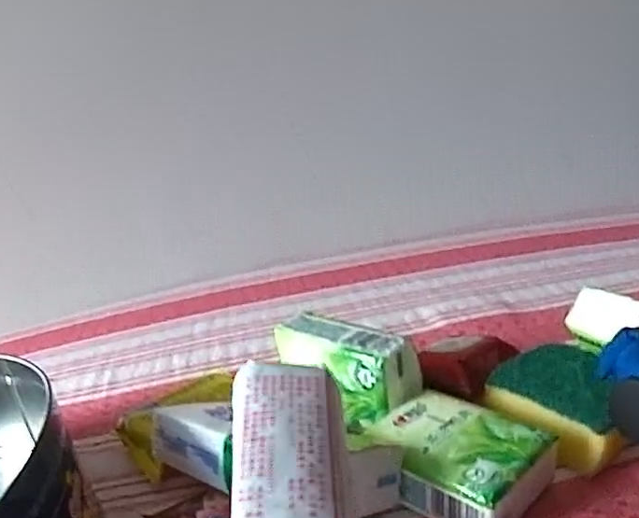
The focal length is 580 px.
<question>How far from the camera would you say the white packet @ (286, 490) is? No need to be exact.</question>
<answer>10 centimetres.</answer>
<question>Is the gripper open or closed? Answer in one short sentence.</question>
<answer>I can't tell, because the gripper's jaws can't be clearly seen in this photo.</answer>
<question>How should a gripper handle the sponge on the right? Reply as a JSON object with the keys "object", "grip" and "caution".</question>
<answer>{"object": "sponge", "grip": "pinch it gently by two opposite sides", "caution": "it is soft and will squash, and other items are close to it"}</answer>
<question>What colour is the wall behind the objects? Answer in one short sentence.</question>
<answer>The wall is plain grey.</answer>
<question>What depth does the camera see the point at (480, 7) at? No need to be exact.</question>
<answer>54 centimetres.</answer>
